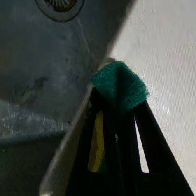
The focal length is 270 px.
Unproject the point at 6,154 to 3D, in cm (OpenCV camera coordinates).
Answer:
(-13.7, 8.4, 39.5)

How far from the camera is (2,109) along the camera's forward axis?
0.42 metres

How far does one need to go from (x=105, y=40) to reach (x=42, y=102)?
189 millimetres

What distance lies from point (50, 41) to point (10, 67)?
0.09 m

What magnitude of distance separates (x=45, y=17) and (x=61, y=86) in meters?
0.12

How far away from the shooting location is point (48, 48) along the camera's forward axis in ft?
1.52

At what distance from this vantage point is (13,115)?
0.43 meters

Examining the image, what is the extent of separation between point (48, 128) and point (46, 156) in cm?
8.2

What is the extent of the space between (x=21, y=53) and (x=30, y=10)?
7.1cm

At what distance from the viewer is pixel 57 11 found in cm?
46.9

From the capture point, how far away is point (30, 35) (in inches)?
17.16

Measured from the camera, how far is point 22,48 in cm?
42.9

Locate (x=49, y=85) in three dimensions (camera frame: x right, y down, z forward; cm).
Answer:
(-8.6, -2.2, 47.6)

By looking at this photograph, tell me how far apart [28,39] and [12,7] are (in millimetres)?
54

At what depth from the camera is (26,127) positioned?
45.2 centimetres

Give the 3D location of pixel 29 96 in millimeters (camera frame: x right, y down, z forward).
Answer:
(-116, -3, 450)

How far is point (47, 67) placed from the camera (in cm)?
46.7

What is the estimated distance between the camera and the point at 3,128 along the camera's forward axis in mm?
423
